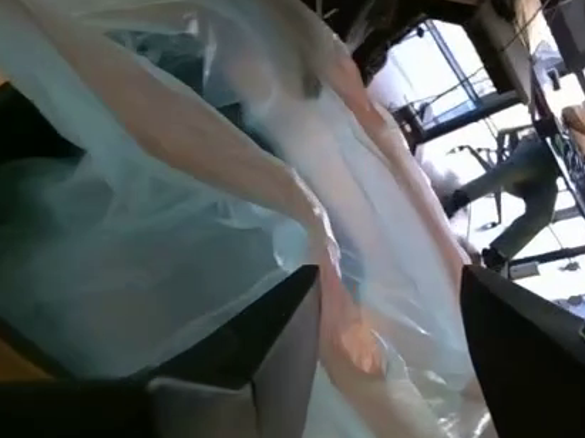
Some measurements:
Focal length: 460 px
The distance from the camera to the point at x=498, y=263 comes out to 301.3 centimetres.
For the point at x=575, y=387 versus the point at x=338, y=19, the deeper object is the point at x=338, y=19.
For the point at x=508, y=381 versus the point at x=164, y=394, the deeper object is the point at x=508, y=381.
